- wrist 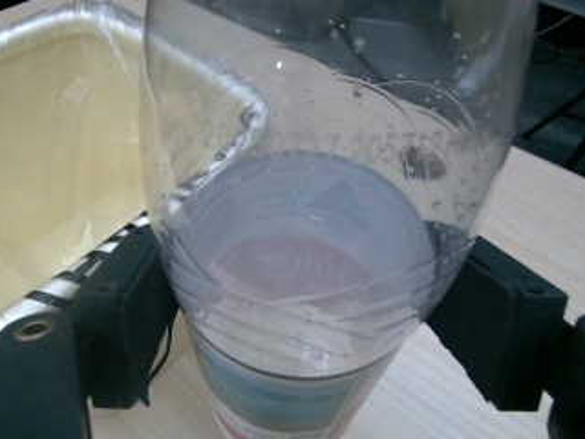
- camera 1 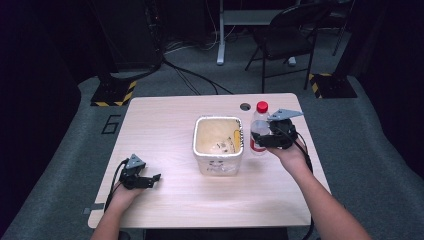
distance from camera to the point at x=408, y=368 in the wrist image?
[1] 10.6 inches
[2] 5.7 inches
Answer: 1
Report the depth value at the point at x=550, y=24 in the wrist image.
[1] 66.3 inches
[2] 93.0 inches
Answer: 1
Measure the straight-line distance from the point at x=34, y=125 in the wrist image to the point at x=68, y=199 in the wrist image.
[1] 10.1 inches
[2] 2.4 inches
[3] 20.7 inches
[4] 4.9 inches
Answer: 2
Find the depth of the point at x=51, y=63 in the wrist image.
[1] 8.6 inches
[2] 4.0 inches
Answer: 1
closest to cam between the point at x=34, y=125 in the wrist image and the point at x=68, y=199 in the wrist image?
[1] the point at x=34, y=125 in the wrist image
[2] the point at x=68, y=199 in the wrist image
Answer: 1
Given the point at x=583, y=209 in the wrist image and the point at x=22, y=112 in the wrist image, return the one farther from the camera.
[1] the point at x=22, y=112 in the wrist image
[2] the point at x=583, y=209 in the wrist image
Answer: 2
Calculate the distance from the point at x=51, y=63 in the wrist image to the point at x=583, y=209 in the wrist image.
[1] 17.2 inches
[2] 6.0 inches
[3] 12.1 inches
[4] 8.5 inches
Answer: 1
